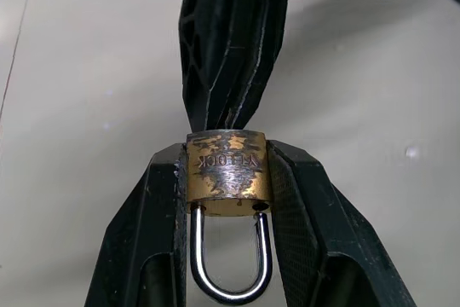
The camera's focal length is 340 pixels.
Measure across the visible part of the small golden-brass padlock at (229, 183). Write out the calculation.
True size ≈ 2.5 cm
Edges: (229, 130), (229, 216)
Size in pixels = 216 − 130 = 86 px
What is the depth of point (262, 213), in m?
0.094
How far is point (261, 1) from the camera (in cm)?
10.1
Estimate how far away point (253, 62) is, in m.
0.098
